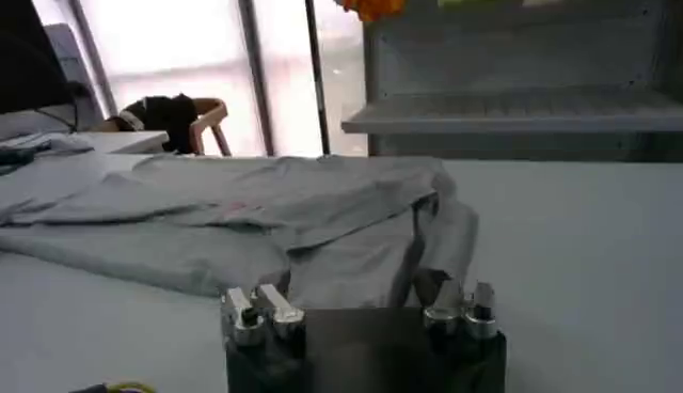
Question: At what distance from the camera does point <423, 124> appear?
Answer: Approximately 100.5 centimeters.

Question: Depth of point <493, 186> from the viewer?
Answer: About 41.4 centimeters.

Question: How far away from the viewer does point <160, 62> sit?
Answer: About 205.8 centimeters from the camera.

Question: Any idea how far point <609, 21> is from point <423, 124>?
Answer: Close to 67.5 centimeters.

